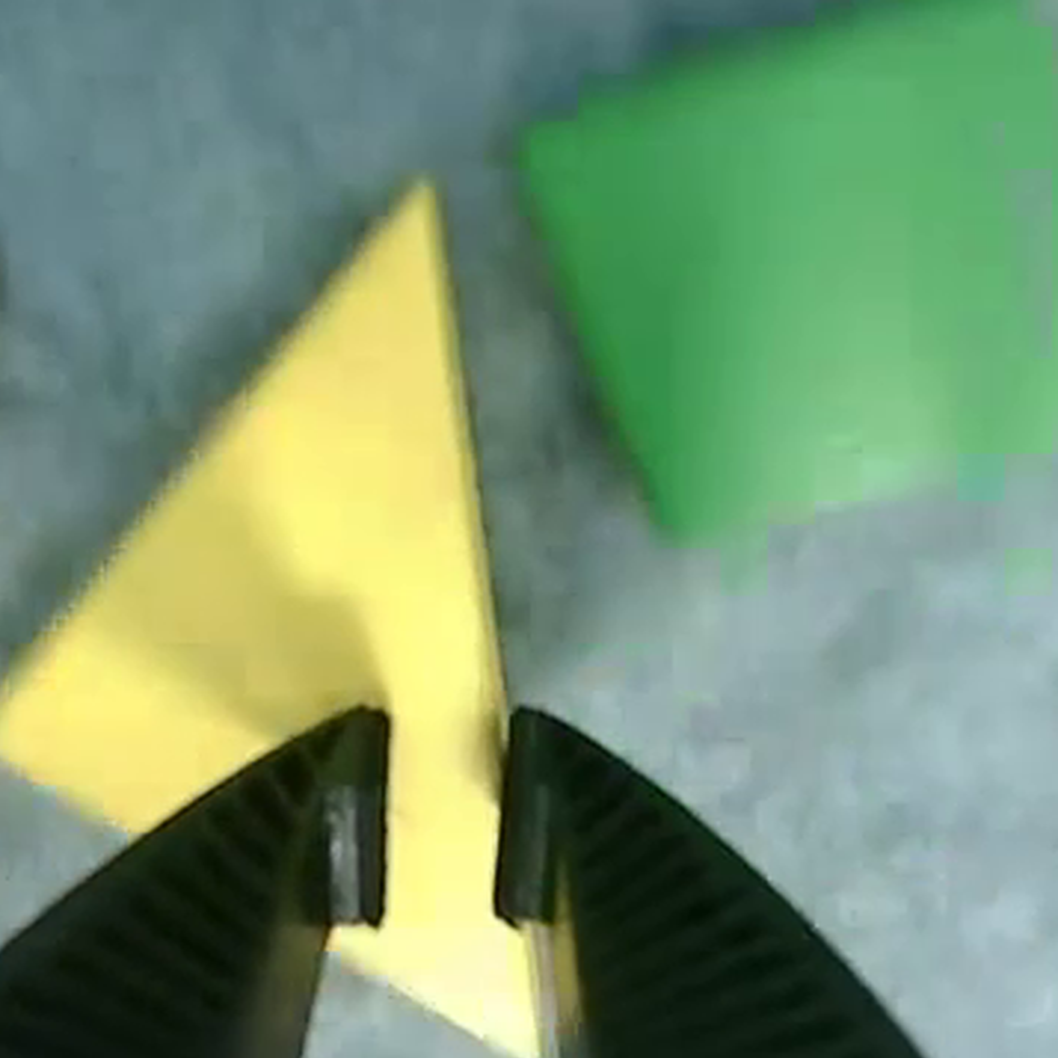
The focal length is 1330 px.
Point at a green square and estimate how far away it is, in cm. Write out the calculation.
Location: (822, 232)
Edge pixels: (764, 38), (909, 489)
Size in pixels = sqrt((909 - 764)^2 + (489 - 38)^2) = 474 px
Actual size: about 3.3 cm
Depth = focal length * actual size / size in pixels = 1330 * 3.3 / 474 = 9.3 cm
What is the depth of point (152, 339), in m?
0.105
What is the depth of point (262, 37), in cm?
9.1
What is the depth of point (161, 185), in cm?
9.8
